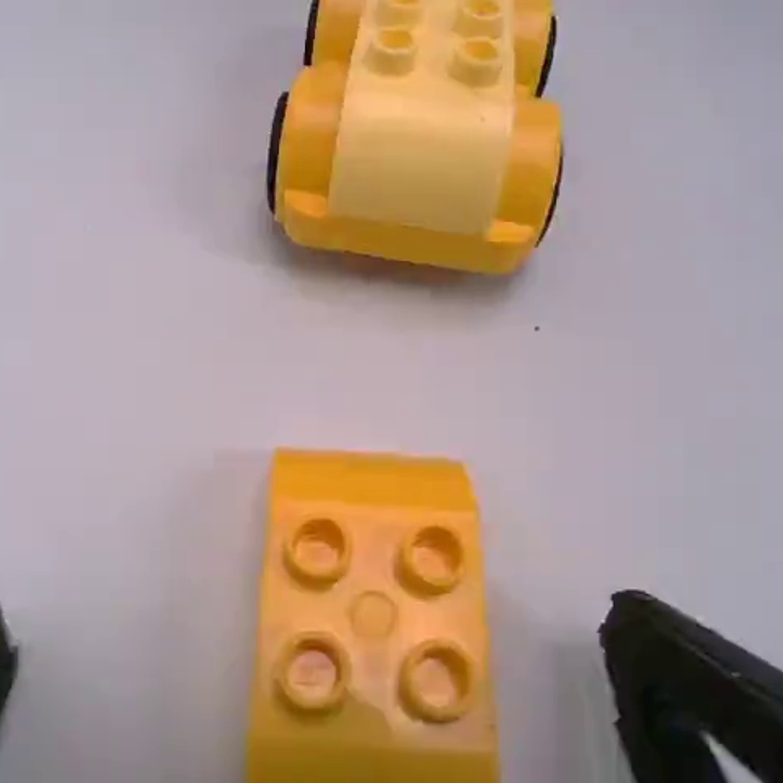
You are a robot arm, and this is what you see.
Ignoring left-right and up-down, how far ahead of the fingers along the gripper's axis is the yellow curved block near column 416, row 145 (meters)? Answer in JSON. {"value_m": 0.054}
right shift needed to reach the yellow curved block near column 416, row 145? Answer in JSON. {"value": true}
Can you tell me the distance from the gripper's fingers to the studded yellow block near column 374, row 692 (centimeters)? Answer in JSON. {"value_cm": 1.7}
